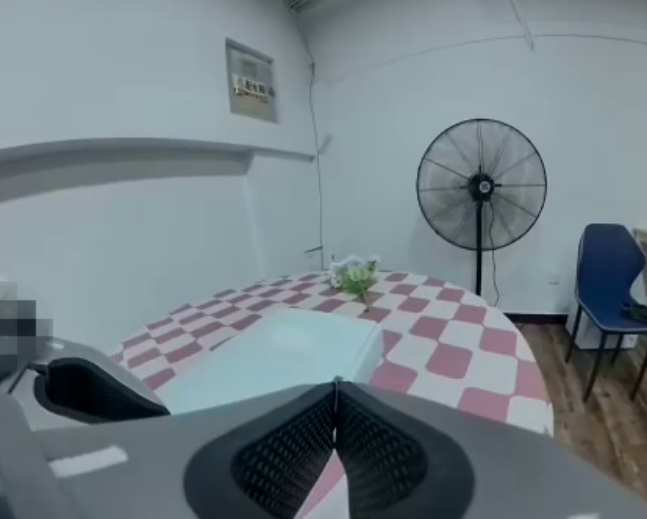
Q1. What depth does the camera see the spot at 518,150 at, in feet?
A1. 3.3

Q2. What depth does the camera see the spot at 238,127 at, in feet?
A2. 4.2

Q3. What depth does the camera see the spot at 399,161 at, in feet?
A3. 5.4

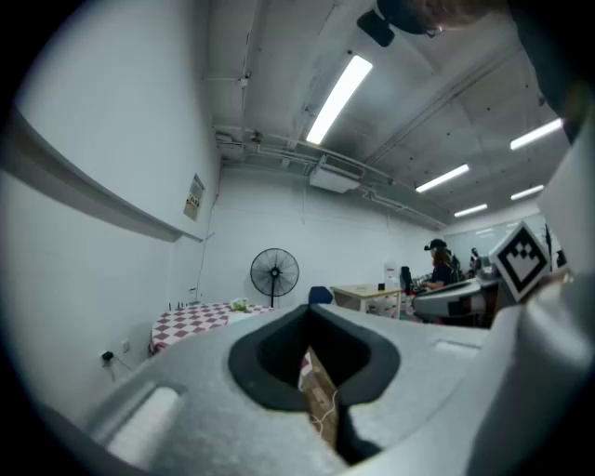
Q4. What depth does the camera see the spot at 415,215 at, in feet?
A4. 12.2

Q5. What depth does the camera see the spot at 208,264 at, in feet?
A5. 6.8

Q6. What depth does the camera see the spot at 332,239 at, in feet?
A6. 9.6

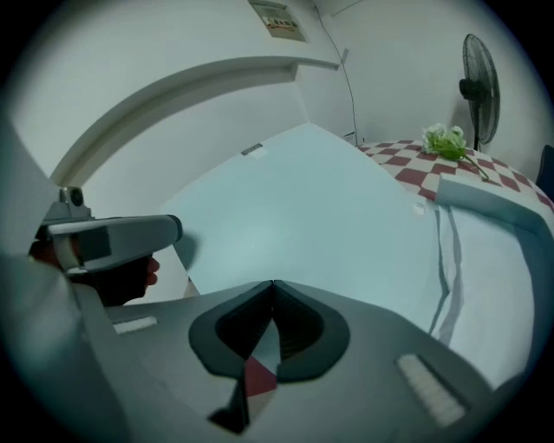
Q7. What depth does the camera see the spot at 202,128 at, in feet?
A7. 2.1

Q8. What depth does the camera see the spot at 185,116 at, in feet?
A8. 1.8

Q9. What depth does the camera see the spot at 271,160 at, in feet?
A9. 0.6

